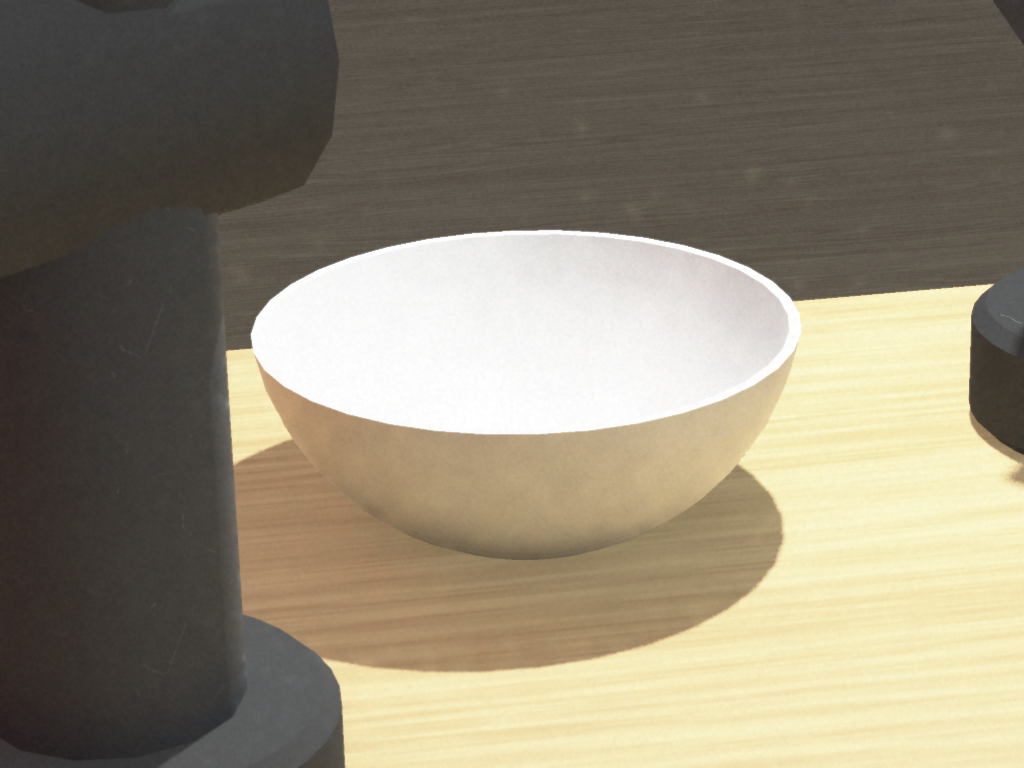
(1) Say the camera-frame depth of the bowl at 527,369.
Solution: It's 94.6 centimetres away.
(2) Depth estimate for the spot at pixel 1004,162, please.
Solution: Depth: 301.4 centimetres.
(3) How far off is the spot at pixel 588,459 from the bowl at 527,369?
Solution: About 12.7 centimetres.
